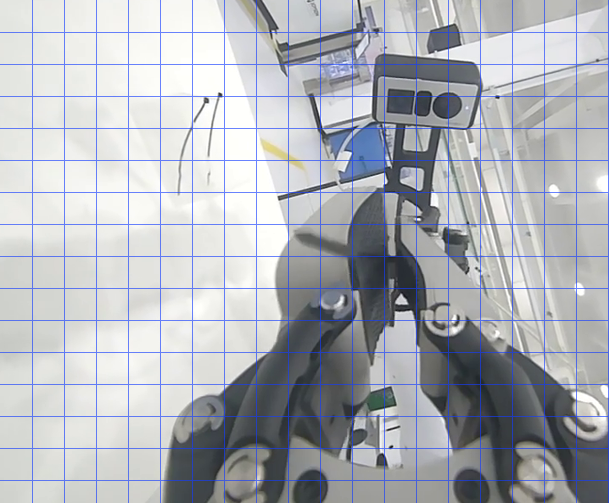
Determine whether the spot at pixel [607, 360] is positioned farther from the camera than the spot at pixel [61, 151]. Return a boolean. true
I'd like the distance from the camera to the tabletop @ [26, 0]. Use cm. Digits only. 28.0
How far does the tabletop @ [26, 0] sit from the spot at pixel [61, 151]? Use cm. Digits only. 10.3
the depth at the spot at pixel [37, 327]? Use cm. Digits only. 23.6
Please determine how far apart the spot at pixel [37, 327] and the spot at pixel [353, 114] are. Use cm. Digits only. 440.8
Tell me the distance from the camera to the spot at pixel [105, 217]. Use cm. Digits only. 30.3
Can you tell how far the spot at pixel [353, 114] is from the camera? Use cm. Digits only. 427.5
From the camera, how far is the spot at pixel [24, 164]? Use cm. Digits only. 25.3
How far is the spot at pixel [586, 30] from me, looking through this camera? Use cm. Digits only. 289.0
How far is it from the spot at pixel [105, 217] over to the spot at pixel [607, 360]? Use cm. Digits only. 588.1
